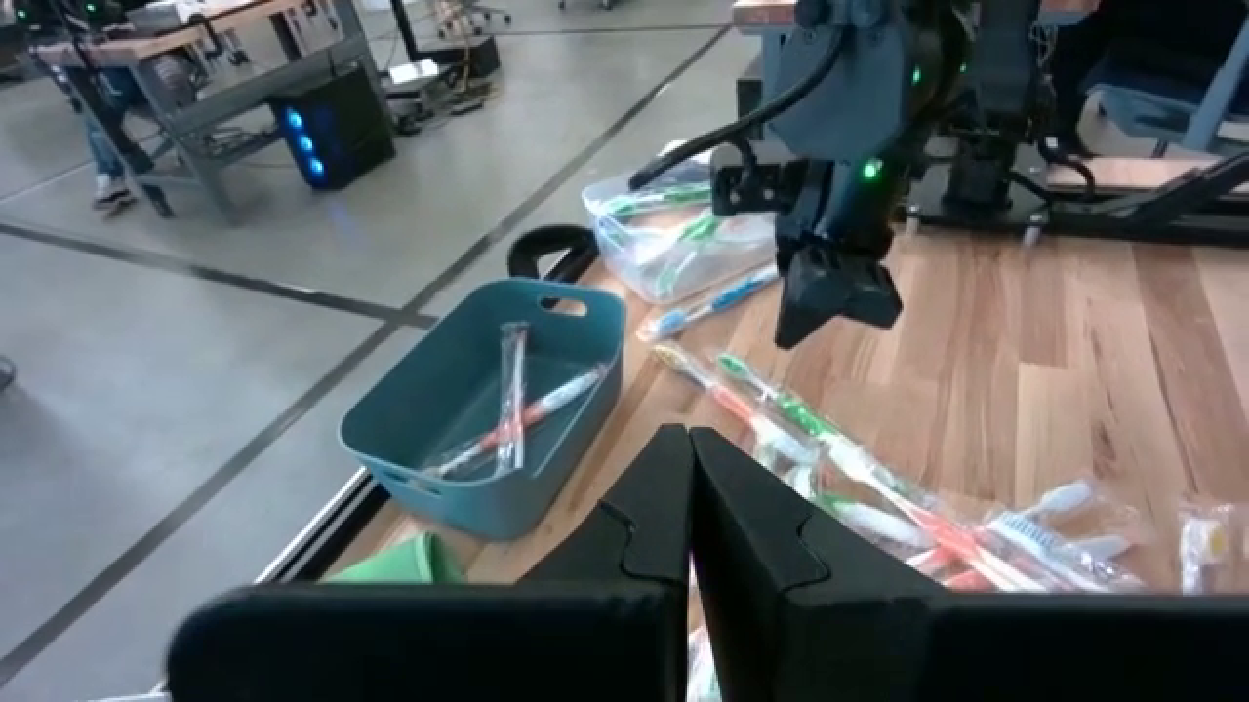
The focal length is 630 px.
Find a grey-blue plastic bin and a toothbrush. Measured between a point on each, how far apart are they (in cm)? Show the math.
Grey-blue plastic bin: at (426, 410), depth ~ 48.6 cm
Toothbrush: at (769, 435), depth ~ 46.0 cm
Difference across the image ~ 25.9 cm
Depth difference = 48.6 - 46.0 = 2.6 cm
Distance = sqrt(difference across the image**2 + depth difference**2) = sqrt(25.9**2 + 2.6**2) = 26.0 cm
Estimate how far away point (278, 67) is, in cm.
305.0
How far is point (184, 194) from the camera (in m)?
3.48
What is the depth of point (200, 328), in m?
2.41
